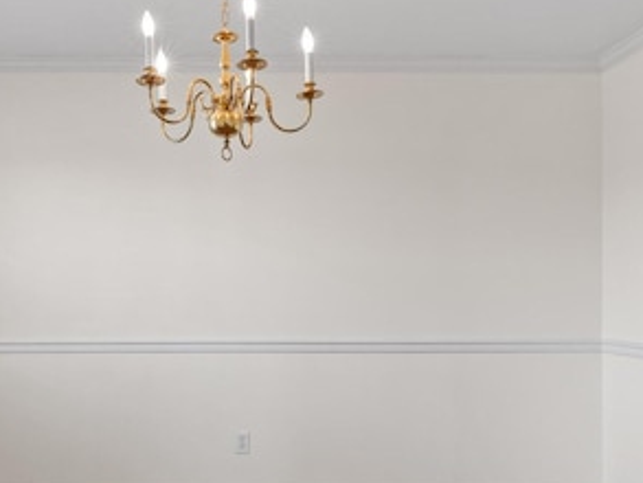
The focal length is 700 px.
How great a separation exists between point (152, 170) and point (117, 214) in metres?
0.32

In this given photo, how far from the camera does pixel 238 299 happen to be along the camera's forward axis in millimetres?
3899

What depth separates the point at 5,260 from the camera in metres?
3.72

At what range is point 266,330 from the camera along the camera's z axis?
12.8ft

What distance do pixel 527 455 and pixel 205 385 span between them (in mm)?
1865

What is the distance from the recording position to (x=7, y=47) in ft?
11.8

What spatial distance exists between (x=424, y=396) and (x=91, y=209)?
7.07 ft

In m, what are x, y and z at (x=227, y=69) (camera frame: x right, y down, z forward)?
(-0.29, -0.51, 2.12)

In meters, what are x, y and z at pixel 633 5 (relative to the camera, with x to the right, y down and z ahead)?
(1.39, -1.06, 3.51)

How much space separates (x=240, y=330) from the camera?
389 centimetres

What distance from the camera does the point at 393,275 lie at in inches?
159

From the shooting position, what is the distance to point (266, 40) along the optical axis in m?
3.67

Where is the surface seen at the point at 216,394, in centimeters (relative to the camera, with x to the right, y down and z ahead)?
(-60, 86, 383)

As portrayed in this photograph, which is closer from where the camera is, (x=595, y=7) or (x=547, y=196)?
(x=595, y=7)

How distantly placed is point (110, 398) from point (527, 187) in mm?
2639

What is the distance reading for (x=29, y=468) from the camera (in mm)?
3652

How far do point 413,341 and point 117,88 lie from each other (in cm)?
219

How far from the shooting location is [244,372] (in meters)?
3.87

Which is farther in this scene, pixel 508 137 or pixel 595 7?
pixel 508 137

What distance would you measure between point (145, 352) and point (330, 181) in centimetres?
142

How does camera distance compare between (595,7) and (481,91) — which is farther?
(481,91)
